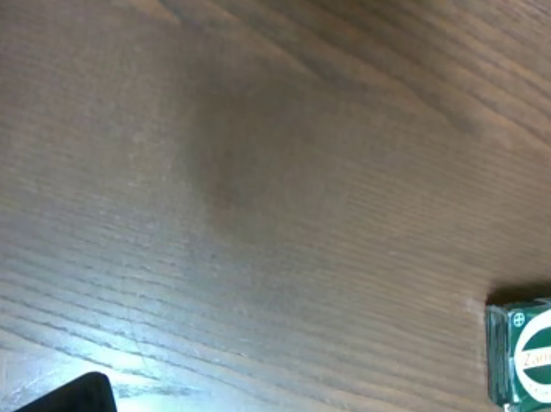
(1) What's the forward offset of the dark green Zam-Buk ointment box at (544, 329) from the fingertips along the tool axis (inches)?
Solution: 6.4 inches
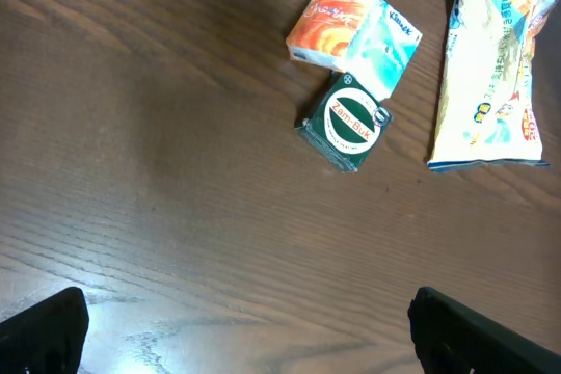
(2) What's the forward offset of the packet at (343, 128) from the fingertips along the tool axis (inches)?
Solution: 8.2 inches
